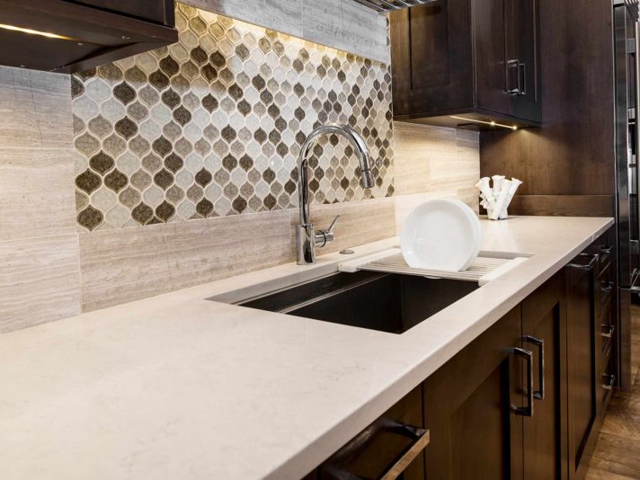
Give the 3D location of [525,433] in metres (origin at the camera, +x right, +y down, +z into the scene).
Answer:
(0.48, 0.45, 1.26)

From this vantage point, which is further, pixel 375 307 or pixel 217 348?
pixel 375 307

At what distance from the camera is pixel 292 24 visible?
1.61 m

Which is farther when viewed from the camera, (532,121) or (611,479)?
(532,121)

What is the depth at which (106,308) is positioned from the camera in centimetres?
116

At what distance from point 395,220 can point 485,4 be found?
36.2 inches

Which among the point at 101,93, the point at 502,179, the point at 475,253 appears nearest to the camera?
the point at 101,93

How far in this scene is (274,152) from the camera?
1581mm

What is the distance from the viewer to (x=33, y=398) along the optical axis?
2.21 feet

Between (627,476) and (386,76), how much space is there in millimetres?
1747

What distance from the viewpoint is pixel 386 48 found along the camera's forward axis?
2.12 m

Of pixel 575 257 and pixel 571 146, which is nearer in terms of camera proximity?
pixel 575 257

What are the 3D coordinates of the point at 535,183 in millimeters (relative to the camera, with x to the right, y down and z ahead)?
(1165, -304, 2936)

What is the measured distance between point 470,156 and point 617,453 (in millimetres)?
1566

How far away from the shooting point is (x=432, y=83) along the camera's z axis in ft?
6.97

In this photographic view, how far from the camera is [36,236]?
1.03 meters

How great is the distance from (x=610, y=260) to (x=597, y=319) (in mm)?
516

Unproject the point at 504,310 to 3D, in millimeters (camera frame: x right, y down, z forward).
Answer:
(369, 141, 1084)

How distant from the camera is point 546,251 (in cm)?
168

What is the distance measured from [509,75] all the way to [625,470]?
165 cm

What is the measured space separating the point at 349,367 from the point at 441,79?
166cm

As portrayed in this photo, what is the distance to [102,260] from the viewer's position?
3.78 ft

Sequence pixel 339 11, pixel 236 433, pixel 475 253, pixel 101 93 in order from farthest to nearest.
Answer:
pixel 339 11 → pixel 475 253 → pixel 101 93 → pixel 236 433
